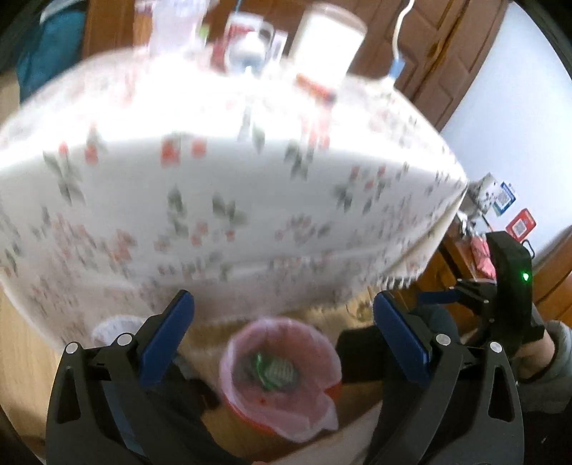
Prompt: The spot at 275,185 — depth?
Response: 18.8 centimetres

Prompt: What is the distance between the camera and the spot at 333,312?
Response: 86.4 centimetres

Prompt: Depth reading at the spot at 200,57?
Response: 24.6 centimetres

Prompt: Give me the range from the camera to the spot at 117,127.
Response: 9.9 centimetres

